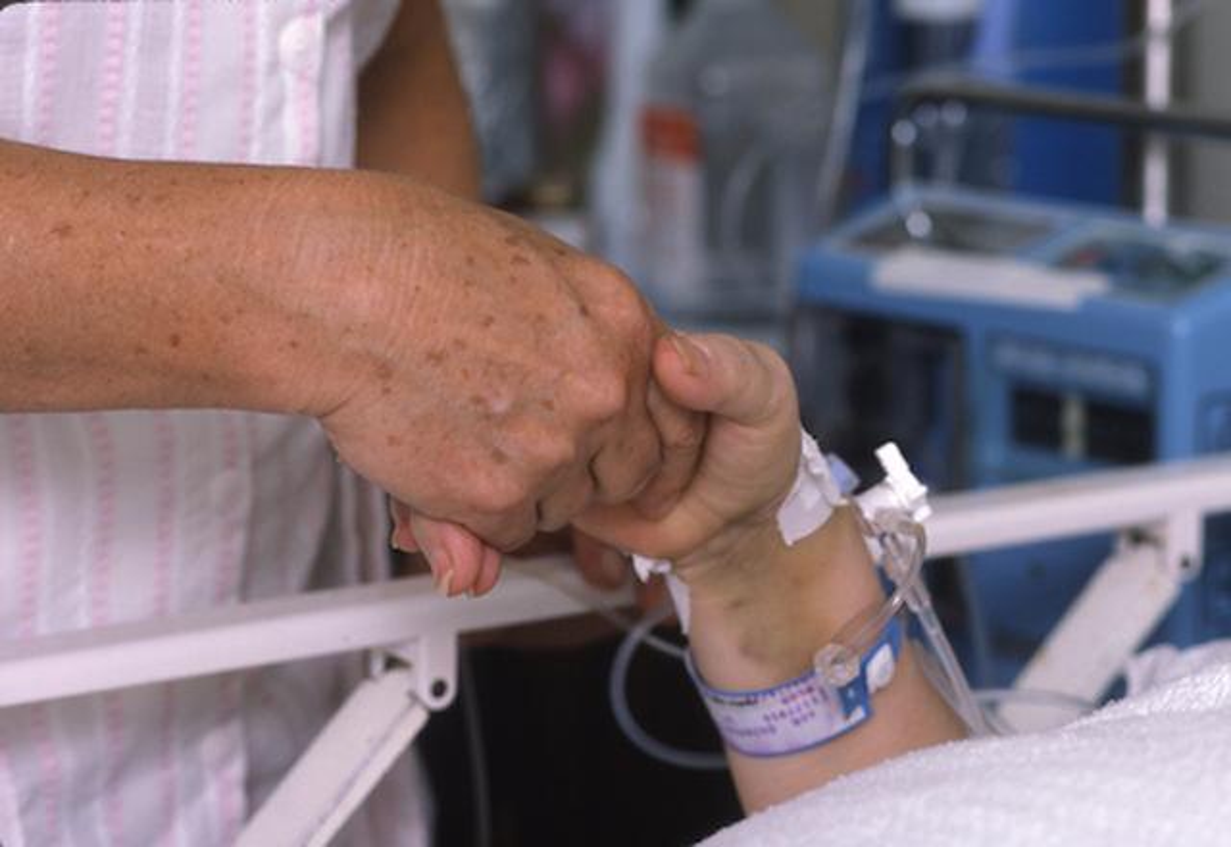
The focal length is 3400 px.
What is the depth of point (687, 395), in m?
0.933
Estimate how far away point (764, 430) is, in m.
0.976
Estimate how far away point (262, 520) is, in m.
1.083
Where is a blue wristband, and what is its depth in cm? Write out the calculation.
Pixel: (801, 703)
Opposite edges: (718, 730), (893, 672)
Size in pixels = sqrt((893 - 718)**2 + (730 - 672)**2) = 184 px
Real size ~ 5.6 cm
Distance from the camera = focal length * real size / size in pixels = 3400 * 5.6 / 184 = 103.5 cm
